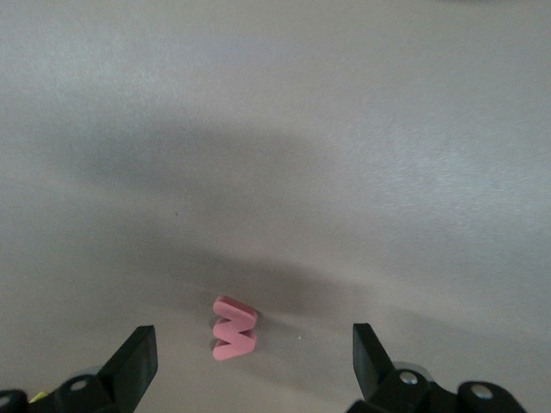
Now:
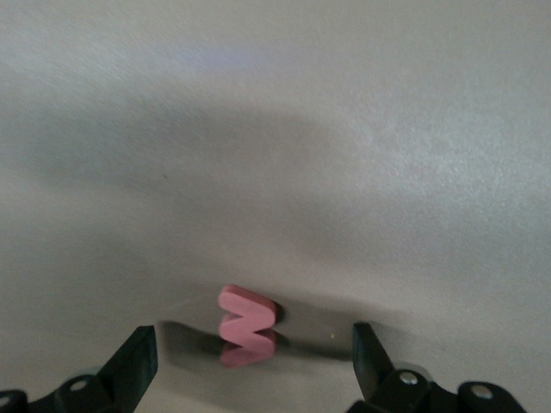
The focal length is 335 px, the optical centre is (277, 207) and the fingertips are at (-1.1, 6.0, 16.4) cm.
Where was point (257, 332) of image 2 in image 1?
[243, 335]
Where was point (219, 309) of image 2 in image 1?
[213, 314]
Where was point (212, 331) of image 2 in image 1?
[204, 333]
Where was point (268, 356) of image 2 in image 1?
[253, 361]
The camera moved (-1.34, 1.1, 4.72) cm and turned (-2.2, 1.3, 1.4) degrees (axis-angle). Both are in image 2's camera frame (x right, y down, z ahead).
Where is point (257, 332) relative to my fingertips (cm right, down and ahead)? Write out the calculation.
Match in image 1: (243, 335)
Lens distortion: small
With the camera's turn undone = (243, 335) rotated by (2.2, -1.3, -1.4) degrees = (239, 322)
Disparity in x = 239 - 257 = -18 px
Pixels from centre = 239 - 277 = -38 px
Depth = (focal length * move right - pixels from centre * move ahead) / disparity = (335 * (-1.34) - (-38) * 4.72) / (-18) = (-448.9 - (-179.36)) / (-18) = -269.54 / (-18) = 15.0 cm
Right of the camera = (x - centre x) * depth / focal length = (257 - 277) * 15.0 / 335 = -0.9 cm
Down from the camera = (y - centre y) * depth / focal length = (332 - 207) * 15.0 / 335 = 5.6 cm
From the fingertips = (right, down, depth) - fingertips = (-0.9, 5.6, 15.0) - (-1.1, 6.0, 16.4) = (0.2, -0.4, -1.4) cm
Between the fingers? yes
